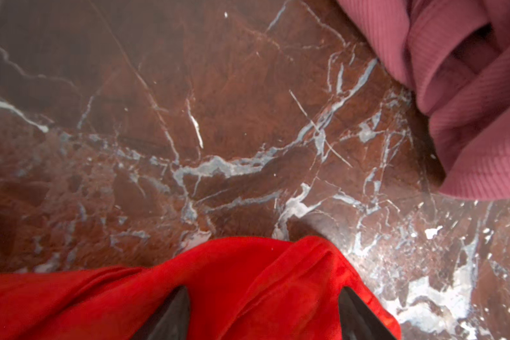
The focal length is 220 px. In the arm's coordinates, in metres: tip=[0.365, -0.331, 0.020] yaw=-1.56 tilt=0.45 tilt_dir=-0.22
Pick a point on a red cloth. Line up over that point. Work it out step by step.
Red cloth: pixel (35, 321)
Where the gripper would land: (264, 301)
Gap right in the image ≈ -0.082 m
Gap up in the image ≈ 0.003 m
Image right, in the arm's axes = (cos(yaw), sin(yaw)) = (cos(-1.56), sin(-1.56)) = (0.011, -1.000)
Image up, in the arm's axes = (-sin(yaw), cos(yaw)) = (1.000, 0.011)
Move = gap right * image right + gap up * image up = -0.082 * (0.011, -1.000) + 0.003 * (1.000, 0.011) = (0.002, 0.082) m
Goal = tip + move = (0.365, -0.331) + (0.002, 0.082) = (0.367, -0.249) m
Length of the move = sqrt(0.002^2 + 0.082^2) = 0.082 m
Lined up before moving (within 0.02 m)? 0.082 >= 0.02, so no
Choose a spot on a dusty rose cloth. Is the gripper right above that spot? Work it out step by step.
Dusty rose cloth: pixel (478, 43)
Where the gripper would land: (264, 301)
Gap right in the image ≈ 0.080 m
Gap up in the image ≈ 0.098 m
Image right, in the arm's axes = (cos(yaw), sin(yaw)) = (cos(-1.56), sin(-1.56)) = (0.011, -1.000)
Image up, in the arm's axes = (-sin(yaw), cos(yaw)) = (1.000, 0.011)
Move = gap right * image right + gap up * image up = 0.080 * (0.011, -1.000) + 0.098 * (1.000, 0.011) = (0.099, -0.079) m
Goal = tip + move = (0.365, -0.331) + (0.099, -0.079) = (0.464, -0.410) m
Length of the move = sqrt(0.099^2 + (-0.079)^2) = 0.127 m
Lined up (within 0.02 m)? 0.127 >= 0.02, so no
